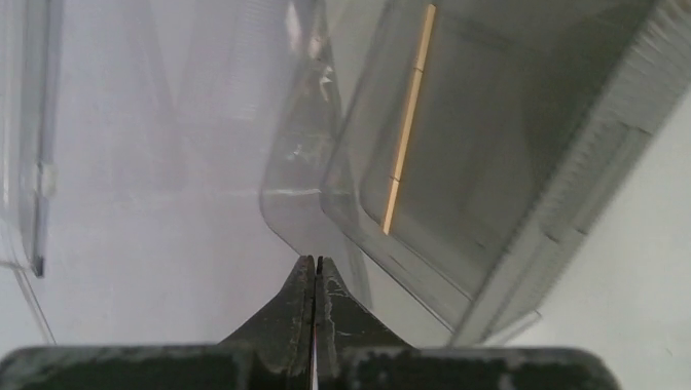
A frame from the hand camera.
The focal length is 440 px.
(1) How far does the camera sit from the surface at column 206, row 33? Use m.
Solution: The surface at column 206, row 33 sits about 0.469m away.
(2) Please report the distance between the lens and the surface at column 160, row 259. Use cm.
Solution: Depth: 39.2cm.
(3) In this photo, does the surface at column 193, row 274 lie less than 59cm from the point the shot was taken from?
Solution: yes
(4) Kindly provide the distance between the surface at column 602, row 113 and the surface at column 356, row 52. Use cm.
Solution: It comes to 32.4cm.
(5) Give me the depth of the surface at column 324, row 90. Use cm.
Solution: I'd say 52.0cm.
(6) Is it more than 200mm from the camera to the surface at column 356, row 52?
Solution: yes
